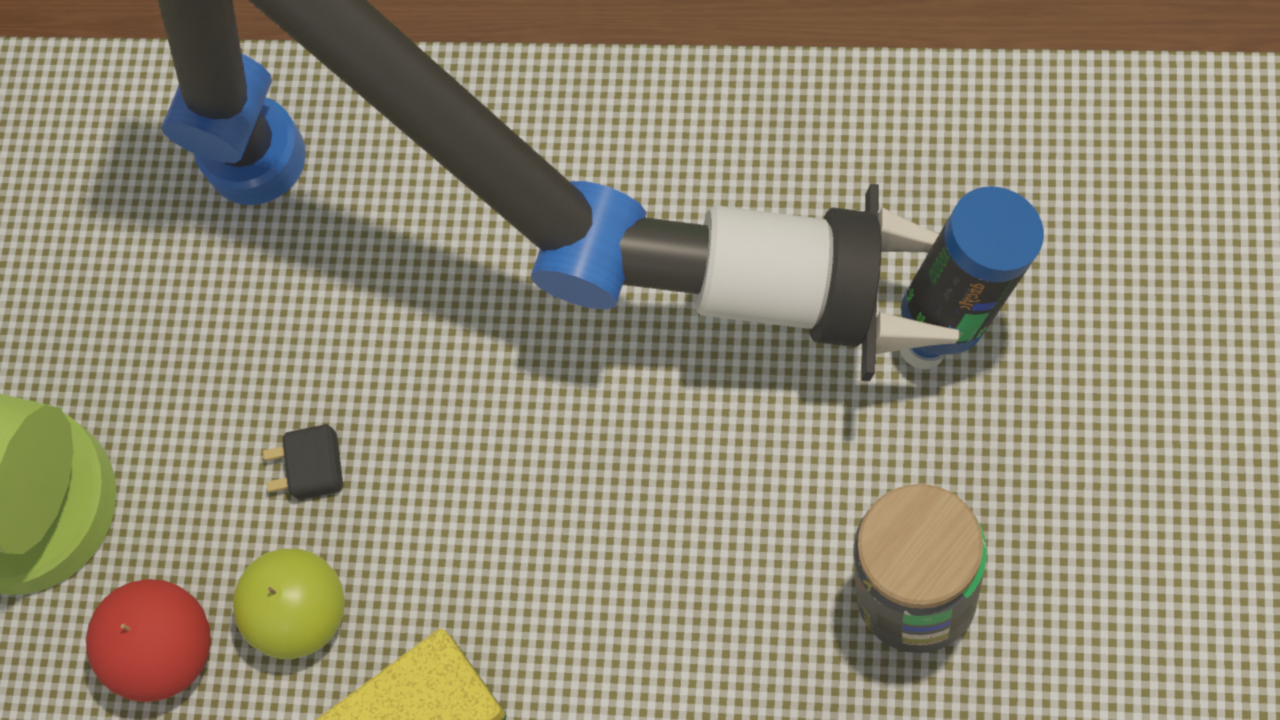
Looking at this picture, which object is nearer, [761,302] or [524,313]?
[761,302]

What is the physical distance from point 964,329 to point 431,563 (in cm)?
37.7

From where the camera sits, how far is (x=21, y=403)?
1234 mm

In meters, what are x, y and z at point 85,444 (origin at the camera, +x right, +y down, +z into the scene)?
(-0.367, 0.056, 1.327)

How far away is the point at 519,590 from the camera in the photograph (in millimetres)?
1296

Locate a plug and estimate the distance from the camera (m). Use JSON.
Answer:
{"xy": [308, 462], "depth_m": 1.317}

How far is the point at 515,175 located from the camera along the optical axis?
3.777ft

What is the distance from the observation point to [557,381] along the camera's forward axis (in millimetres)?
1339

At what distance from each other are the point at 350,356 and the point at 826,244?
1.170 ft

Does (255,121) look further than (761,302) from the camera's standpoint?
Yes

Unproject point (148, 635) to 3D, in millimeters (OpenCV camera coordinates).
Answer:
(-305, 171, 1242)

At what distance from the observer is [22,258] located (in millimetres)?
1416

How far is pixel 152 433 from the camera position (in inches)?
53.58

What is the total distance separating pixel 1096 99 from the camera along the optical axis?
1.359 metres

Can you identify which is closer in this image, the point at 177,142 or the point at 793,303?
the point at 793,303

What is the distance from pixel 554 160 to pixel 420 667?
366 millimetres

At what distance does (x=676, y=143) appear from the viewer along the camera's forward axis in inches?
54.52

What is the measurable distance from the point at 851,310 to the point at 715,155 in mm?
230
